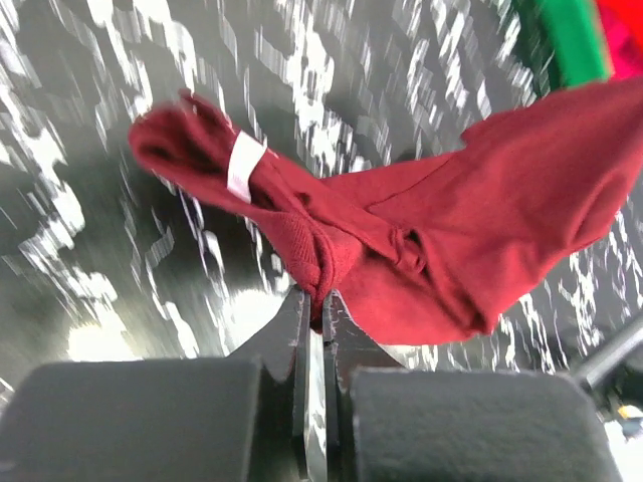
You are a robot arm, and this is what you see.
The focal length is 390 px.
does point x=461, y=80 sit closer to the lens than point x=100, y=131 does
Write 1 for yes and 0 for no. 0
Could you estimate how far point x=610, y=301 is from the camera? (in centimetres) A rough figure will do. 64 centimeters.
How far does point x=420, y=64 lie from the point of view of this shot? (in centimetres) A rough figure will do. 49 centimeters.
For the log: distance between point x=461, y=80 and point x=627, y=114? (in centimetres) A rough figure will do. 22 centimeters.
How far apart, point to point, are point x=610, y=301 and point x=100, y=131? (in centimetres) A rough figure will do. 76 centimeters.
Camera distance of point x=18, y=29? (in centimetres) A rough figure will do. 32 centimeters.
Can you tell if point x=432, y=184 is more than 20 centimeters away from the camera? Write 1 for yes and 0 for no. 1
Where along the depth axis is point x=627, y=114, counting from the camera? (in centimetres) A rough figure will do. 35 centimeters.
